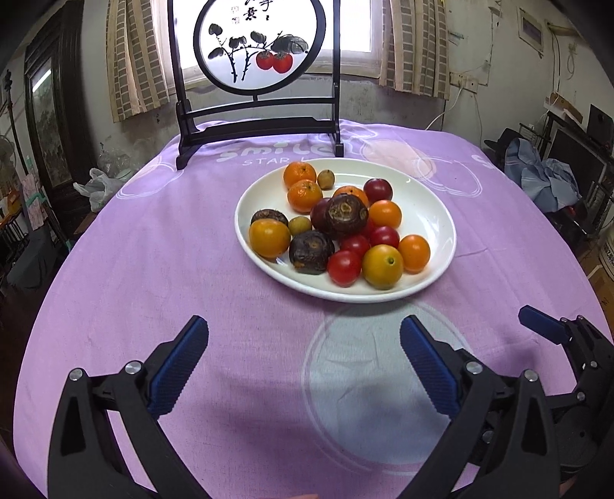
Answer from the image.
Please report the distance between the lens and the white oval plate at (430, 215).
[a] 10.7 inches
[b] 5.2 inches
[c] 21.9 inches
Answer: [a]
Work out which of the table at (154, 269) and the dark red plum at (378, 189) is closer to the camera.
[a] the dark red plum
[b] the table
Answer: [b]
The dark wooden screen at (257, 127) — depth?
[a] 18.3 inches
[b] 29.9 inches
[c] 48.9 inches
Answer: [a]
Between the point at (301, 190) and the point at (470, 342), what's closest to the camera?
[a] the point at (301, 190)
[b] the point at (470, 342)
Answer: [b]
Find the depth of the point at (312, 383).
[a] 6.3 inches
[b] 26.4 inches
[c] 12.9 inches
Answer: [a]
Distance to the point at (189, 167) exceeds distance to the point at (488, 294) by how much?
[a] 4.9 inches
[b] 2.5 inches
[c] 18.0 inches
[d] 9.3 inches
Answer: [d]
